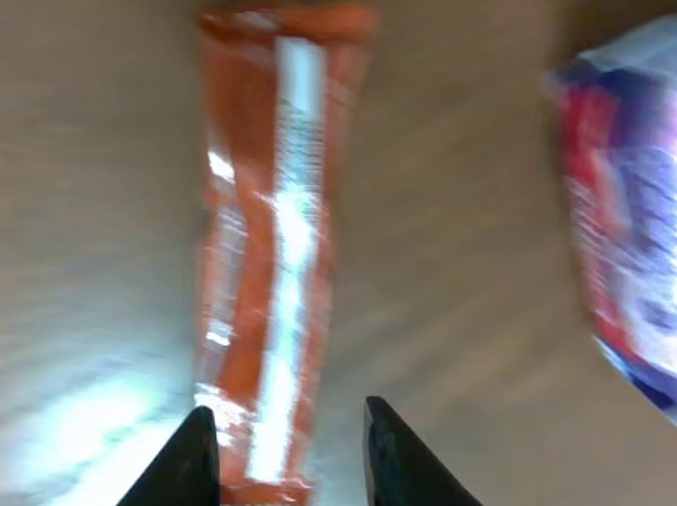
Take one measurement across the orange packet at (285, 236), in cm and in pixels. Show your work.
Real size ≈ 16.9 cm
Edges: (283, 505), (287, 4)
Size in the image = √((287 - 283)² + (505 - 4)²) = 501 px
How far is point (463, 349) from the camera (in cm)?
20.7
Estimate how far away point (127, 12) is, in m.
0.17
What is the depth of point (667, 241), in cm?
15.2
